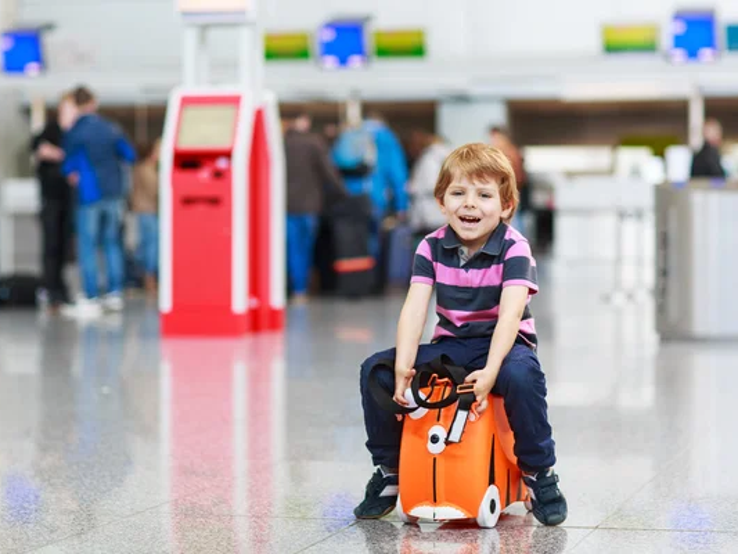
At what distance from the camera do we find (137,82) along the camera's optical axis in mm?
16374

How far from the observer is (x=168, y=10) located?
1873 cm

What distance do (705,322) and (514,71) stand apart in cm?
779

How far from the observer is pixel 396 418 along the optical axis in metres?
3.68

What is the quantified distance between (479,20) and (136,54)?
4.46m

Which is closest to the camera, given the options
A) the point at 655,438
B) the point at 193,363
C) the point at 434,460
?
the point at 434,460

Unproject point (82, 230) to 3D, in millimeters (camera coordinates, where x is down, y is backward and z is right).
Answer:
(-377, -11713, -2332)

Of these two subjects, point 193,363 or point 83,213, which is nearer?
point 193,363

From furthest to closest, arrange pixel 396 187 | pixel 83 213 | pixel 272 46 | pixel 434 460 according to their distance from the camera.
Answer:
1. pixel 272 46
2. pixel 396 187
3. pixel 83 213
4. pixel 434 460

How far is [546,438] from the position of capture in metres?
3.60

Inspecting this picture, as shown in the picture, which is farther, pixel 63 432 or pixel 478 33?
pixel 478 33

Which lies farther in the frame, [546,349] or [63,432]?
[546,349]

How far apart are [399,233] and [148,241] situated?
264 cm

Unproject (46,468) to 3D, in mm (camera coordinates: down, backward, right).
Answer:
(597, -4480, -1004)

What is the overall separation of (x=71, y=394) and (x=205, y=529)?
305cm

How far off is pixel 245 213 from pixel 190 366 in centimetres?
225

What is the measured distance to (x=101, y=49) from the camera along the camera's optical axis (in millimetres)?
18753

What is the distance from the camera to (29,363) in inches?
308

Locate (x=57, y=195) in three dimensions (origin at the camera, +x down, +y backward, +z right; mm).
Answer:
(-695, -12349, -2673)

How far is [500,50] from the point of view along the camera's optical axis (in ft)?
60.0

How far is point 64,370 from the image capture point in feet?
24.5

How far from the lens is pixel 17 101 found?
18.3 metres

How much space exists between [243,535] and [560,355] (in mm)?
4687
